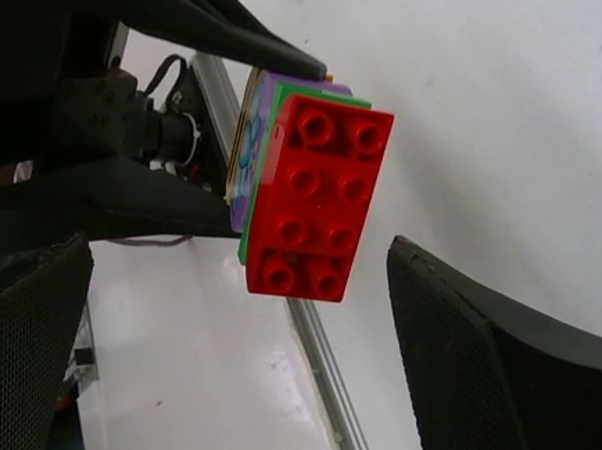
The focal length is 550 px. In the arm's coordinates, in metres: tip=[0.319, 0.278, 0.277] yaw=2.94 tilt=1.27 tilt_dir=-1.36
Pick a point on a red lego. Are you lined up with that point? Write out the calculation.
Red lego: pixel (326, 146)
Where the gripper would land if it went straight down: (311, 249)
Gap right in the picture ~ 0.009 m
Gap up in the picture ~ 0.030 m
Picture right, in the arm's axes = (cos(yaw), sin(yaw)) = (cos(2.94), sin(2.94)) = (-0.980, 0.200)
Picture up, in the arm's axes = (-sin(yaw), cos(yaw)) = (-0.200, -0.980)
Move = gap right * picture right + gap up * picture up = 0.009 * (-0.980, 0.200) + 0.030 * (-0.200, -0.980) = (-0.015, -0.028) m
Target = tip + move = (0.319, 0.278) + (-0.015, -0.028) = (0.304, 0.250) m
Distance to move = sqrt((-0.015)**2 + (-0.028)**2) = 0.032 m
Lined up (within 0.02 m)? 0.032 >= 0.02, so no
